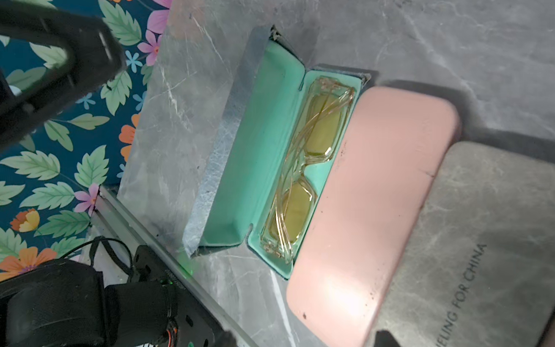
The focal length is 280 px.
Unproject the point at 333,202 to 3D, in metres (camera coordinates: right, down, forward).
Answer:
(0.039, 0.019, 0.195)

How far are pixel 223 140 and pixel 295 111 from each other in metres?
0.078

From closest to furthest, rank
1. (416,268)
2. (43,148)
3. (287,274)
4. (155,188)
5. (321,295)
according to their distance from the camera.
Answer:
(416,268) → (321,295) → (287,274) → (155,188) → (43,148)

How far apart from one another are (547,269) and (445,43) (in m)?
0.144

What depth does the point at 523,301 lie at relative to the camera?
0.121 m

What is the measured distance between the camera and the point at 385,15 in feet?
0.745

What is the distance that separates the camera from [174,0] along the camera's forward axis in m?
0.486

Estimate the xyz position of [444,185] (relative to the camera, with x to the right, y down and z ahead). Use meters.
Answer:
(0.091, 0.006, 0.150)

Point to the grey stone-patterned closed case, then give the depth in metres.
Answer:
(484, 270), 0.132 metres

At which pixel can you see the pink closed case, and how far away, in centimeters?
(360,218), 18.0 centimeters

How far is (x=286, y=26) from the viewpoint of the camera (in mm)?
300

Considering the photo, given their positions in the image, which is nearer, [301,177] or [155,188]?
[301,177]

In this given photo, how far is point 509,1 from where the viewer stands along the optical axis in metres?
0.172

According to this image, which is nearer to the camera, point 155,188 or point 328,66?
point 328,66

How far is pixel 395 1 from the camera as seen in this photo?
8.80 inches

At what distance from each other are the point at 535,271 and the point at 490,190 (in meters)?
0.038

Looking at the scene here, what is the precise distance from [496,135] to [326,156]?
11.5 cm

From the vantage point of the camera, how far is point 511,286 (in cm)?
12.5

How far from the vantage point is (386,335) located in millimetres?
83
